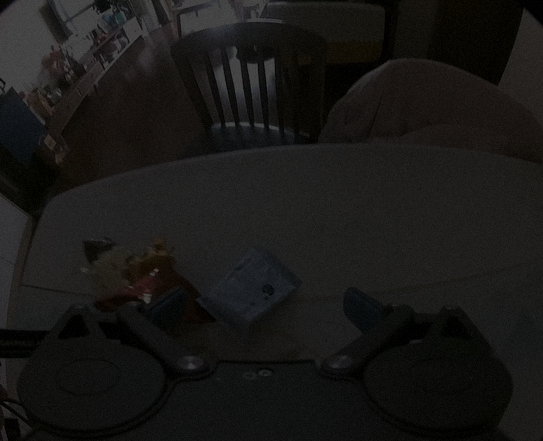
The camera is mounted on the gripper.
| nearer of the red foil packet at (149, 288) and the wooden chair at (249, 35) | the red foil packet |
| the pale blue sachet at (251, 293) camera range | 21.2 centimeters |
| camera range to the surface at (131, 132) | 151.3 centimeters |
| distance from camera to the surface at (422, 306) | 19.8 centimeters |
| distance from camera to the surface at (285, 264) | 23.5 centimeters |
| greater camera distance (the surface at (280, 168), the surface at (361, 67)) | the surface at (361, 67) |
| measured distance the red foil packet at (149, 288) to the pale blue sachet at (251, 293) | 8.7 centimeters |
